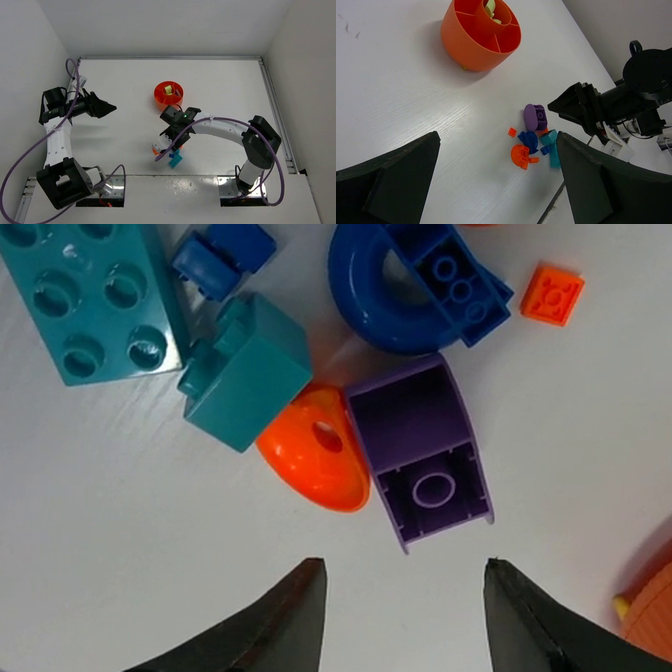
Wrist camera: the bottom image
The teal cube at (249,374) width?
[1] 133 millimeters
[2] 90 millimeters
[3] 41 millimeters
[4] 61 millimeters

[3]

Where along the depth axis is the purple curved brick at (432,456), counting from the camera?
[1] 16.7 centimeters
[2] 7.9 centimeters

[1]

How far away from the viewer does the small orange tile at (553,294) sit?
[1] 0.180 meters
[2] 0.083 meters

[1]

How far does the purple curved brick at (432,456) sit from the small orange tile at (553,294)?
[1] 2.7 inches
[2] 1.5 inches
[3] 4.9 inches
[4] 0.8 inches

[1]

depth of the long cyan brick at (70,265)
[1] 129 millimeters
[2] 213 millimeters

[1]

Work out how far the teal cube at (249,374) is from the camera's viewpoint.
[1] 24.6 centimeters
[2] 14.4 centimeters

[2]

